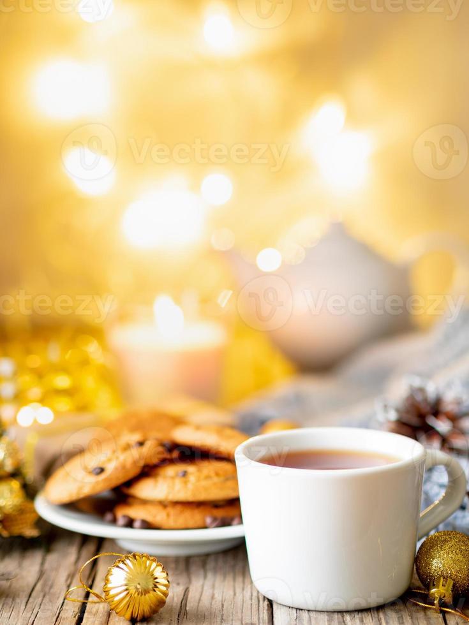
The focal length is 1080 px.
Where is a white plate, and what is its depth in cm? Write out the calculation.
Pixel: (143, 535)
Edge pixels: (38, 514), (239, 543)
Apparent size = √((239 − 38)² + (543 − 514)²) = 203 px
Actual size ≈ 9.9 cm
Distance from the camera = focal length × actual size ÷ apparent size = 1080 × 9.9 ÷ 203 = 52.7 cm
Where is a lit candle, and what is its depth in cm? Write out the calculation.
Pixel: (168, 356)
Edge pixels: (115, 353), (222, 356)
Apparent size = √((222 − 115)² + (356 − 353)²) = 107 px
Actual size ≈ 7.9 cm
Distance from the camera = focal length × actual size ÷ apparent size = 1080 × 7.9 ÷ 107 = 79.7 cm
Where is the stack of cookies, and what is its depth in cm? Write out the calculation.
Pixel: (156, 473)
Edge pixels: (48, 479), (234, 473)
Apparent size = √((234 − 48)² + (479 − 473)²) = 186 px
Actual size ≈ 9.1 cm
Distance from the camera = focal length × actual size ÷ apparent size = 1080 × 9.1 ÷ 186 = 52.8 cm
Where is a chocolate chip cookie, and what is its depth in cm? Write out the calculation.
Pixel: (177, 514)
Edge pixels: (114, 514), (239, 514)
Apparent size = 239 − 114 = 125 px
Actual size ≈ 6.1 cm
Distance from the camera = focal length × actual size ÷ apparent size = 1080 × 6.1 ÷ 125 = 52.7 cm
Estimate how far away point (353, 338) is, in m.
0.86
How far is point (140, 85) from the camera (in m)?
0.95
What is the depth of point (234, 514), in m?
0.53
